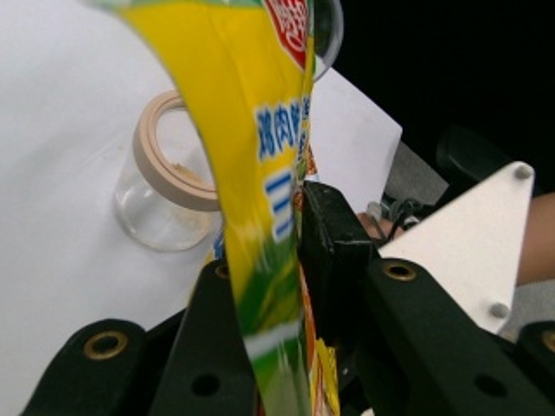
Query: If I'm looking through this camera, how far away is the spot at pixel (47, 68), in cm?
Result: Estimated at 29.3 cm.
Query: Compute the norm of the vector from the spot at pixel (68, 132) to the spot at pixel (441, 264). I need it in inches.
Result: The distance is about 10.7 in.
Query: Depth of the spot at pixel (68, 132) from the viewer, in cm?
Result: The depth is 28.0 cm.
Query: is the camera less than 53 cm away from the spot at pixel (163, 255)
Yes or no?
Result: Yes.
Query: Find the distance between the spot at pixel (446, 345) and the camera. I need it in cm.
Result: 5.7 cm.
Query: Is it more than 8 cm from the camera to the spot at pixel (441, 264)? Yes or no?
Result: Yes.
